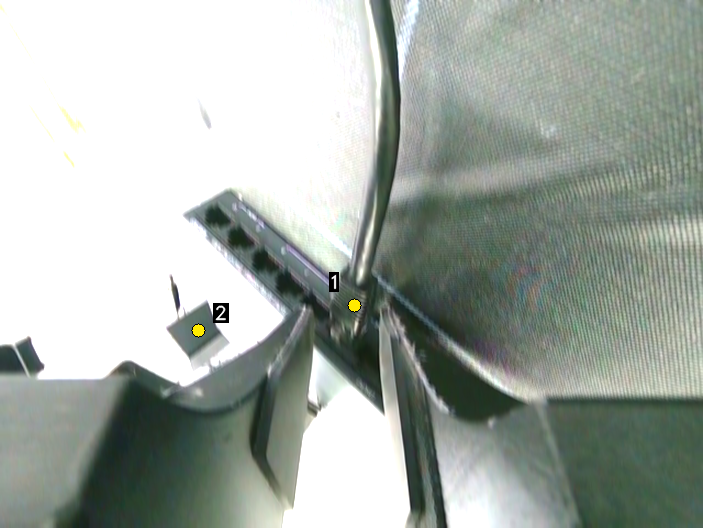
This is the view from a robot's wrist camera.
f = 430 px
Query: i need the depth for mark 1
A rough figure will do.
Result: About 14 cm.
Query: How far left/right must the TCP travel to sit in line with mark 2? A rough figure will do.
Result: 12 cm left.
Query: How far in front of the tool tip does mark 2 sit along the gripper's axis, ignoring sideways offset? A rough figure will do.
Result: About 9 cm.
